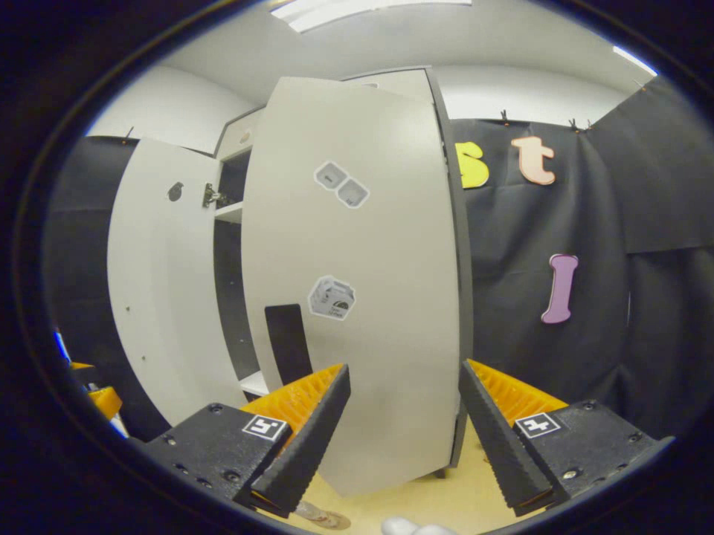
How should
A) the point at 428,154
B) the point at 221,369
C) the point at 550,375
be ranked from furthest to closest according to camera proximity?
the point at 550,375
the point at 221,369
the point at 428,154

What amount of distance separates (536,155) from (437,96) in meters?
0.738

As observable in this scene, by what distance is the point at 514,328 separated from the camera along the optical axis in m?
0.743

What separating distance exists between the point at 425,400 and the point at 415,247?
0.257 metres

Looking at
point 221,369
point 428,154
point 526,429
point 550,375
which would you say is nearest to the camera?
point 526,429

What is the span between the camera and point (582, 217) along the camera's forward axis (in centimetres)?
61.0

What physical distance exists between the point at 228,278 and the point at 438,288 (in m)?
0.460

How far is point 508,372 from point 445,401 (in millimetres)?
694

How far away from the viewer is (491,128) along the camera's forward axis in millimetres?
772

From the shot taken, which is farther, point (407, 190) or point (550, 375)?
point (550, 375)

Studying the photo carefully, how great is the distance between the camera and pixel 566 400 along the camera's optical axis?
0.596m

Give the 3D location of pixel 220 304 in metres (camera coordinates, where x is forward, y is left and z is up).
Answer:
(0.470, 0.311, -0.089)

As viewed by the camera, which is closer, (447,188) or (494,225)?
(447,188)

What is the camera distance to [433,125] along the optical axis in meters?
0.291

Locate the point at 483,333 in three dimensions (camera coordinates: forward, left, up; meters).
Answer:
(0.793, -0.477, -0.291)

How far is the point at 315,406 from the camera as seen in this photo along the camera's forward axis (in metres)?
0.096

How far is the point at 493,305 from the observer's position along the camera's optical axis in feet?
2.566

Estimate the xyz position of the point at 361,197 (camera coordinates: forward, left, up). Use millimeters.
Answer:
(289, -4, 100)

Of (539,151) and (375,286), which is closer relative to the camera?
(375,286)

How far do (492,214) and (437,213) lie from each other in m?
0.657

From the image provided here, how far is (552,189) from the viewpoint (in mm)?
670

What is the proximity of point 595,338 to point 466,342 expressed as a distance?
0.888 m

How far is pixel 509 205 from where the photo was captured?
2.476 feet
